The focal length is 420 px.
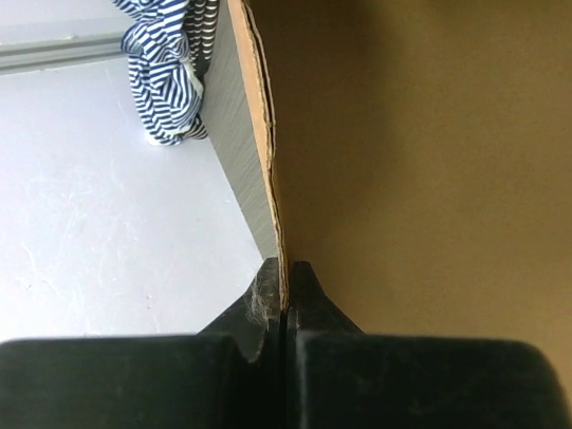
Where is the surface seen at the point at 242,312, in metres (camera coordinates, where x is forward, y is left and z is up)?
(0.095, 0.010, -0.022)

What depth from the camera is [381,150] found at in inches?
5.91

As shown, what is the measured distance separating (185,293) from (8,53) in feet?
1.488

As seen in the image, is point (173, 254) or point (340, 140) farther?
point (173, 254)

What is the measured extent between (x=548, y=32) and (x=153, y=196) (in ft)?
1.976

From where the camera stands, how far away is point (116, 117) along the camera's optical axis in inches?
27.00

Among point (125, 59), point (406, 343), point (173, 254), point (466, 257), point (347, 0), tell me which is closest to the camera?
point (406, 343)

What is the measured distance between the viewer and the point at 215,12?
1.627 ft

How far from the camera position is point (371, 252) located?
0.156 meters

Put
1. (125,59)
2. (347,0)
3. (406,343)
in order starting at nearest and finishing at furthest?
(406,343), (347,0), (125,59)

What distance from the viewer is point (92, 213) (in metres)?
0.627

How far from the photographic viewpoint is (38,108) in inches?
25.38

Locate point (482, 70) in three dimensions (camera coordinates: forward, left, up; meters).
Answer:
(0.153, -0.073, 0.054)

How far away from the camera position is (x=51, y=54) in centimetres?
65.6

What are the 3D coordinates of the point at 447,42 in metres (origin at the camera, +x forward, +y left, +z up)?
(0.149, -0.059, 0.062)

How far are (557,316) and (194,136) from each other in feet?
2.059

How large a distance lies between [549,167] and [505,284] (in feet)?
0.162

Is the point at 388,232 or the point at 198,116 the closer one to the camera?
the point at 388,232

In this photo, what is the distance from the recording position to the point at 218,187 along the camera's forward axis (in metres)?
0.712

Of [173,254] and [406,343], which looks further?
[173,254]

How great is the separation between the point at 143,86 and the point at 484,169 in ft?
1.846

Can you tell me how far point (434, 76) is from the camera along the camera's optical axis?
150 millimetres

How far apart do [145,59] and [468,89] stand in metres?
0.536
